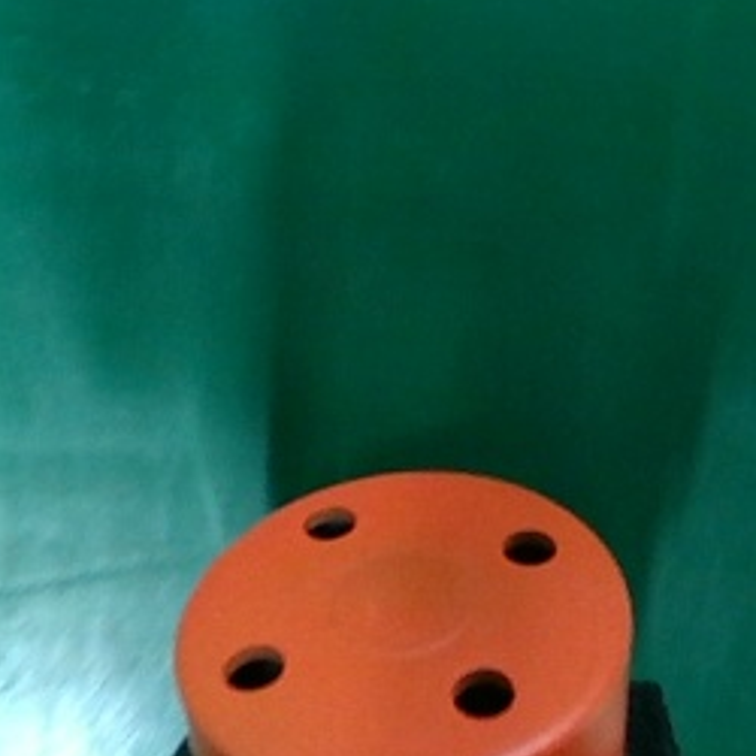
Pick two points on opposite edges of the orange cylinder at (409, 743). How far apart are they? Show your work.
Actual size ≈ 4.0 cm
Endpoints: (192, 743), (621, 743)
Size in the image = 621 - 192 = 429 px
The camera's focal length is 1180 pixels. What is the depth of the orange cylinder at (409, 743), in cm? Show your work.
Distance = focal length * actual size / size in the image = 1180 * 4.0 / 429 = 11.0 cm
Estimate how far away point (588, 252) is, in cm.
15.5
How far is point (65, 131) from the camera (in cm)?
14.2
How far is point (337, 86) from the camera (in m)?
0.15
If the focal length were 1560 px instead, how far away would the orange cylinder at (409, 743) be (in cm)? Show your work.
Distance = focal length * actual size / size in the image = 1560 * 4.0 / 429 = 14.5 cm
